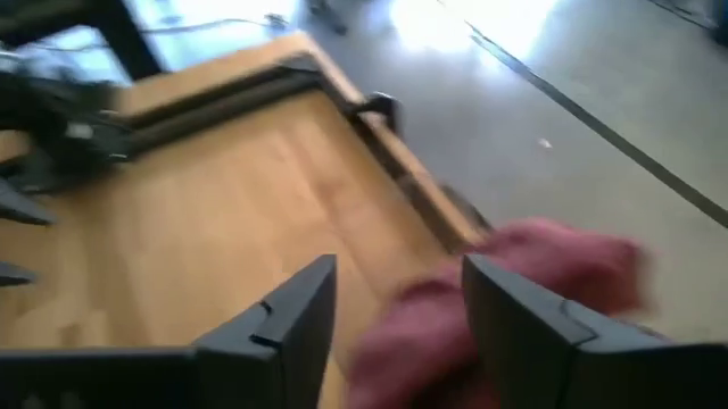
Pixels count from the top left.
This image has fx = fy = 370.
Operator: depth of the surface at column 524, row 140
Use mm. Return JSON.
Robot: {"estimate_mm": 1638}
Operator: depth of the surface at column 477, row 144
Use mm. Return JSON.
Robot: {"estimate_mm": 1645}
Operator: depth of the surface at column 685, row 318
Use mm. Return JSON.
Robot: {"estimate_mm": 1157}
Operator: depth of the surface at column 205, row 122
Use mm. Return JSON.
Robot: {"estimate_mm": 550}
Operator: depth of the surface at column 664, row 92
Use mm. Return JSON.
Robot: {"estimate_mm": 1763}
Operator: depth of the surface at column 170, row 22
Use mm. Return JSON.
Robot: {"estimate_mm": 2427}
